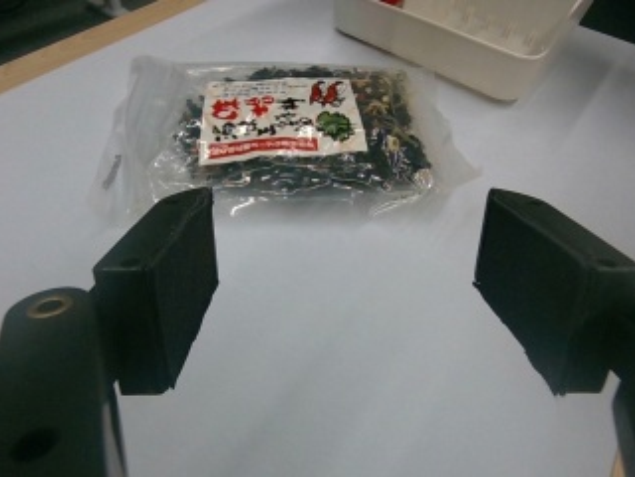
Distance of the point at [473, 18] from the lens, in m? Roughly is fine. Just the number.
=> 0.49
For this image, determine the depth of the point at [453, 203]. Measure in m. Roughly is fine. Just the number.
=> 0.32
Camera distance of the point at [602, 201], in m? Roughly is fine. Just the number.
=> 0.33
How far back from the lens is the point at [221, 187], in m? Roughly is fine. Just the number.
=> 0.30
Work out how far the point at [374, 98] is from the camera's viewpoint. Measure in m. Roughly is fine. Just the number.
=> 0.35
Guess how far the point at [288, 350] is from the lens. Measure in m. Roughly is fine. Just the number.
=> 0.24
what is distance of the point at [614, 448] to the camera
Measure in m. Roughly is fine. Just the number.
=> 0.22
